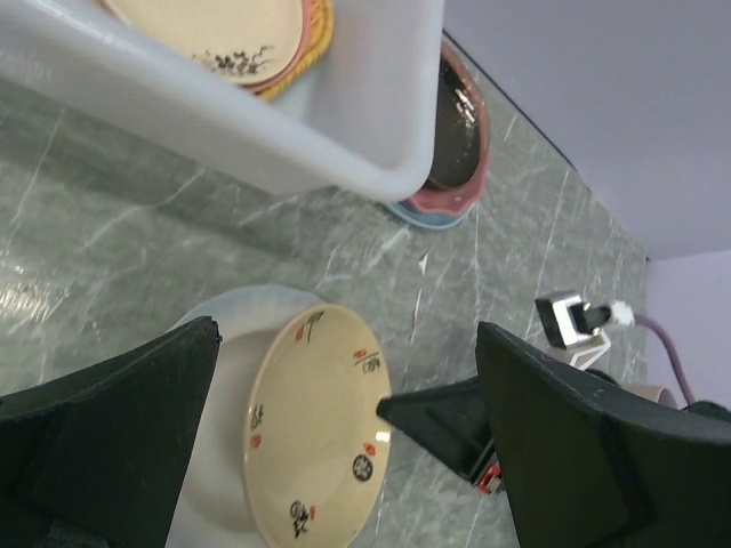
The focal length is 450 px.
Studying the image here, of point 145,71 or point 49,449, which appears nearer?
point 49,449

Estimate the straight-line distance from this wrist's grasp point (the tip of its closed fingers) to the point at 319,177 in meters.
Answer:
0.11

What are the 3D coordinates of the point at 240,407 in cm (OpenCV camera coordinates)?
(-8.0, 8.4, 28.9)

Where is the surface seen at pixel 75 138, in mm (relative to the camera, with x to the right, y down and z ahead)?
(-174, -83, 267)

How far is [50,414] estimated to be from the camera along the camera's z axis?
71mm

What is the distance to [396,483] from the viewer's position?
391mm

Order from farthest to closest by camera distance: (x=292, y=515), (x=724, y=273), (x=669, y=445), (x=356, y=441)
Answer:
(x=724, y=273) > (x=356, y=441) > (x=292, y=515) > (x=669, y=445)

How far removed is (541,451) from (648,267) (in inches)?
37.48

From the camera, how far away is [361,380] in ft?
1.10

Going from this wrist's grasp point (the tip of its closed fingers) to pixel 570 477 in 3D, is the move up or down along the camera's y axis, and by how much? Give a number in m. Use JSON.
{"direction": "down", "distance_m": 0.019}

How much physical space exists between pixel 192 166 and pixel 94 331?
127 mm

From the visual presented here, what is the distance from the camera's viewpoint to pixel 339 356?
32.5cm

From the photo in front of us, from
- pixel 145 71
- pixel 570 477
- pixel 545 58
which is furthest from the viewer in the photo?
pixel 545 58

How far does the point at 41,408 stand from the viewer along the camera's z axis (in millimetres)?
73

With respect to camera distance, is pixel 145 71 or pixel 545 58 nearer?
pixel 145 71

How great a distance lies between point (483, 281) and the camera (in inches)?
20.27

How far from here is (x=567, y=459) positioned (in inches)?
3.23

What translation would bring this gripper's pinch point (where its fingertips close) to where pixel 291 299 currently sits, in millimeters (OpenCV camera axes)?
(-44, -2, 160)

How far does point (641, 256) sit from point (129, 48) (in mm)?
939

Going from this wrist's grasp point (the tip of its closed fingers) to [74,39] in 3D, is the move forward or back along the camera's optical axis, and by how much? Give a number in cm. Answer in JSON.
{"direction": "forward", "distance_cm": 1.9}

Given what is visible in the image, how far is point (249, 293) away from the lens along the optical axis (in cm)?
28.8

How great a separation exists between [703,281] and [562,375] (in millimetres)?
939

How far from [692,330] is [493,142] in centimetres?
56.3

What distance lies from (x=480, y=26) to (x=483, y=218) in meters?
0.23

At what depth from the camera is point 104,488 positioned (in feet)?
0.28

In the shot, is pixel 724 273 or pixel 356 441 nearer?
pixel 356 441

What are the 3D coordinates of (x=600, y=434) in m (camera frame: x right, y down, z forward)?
(0.037, 0.025, 0.070)
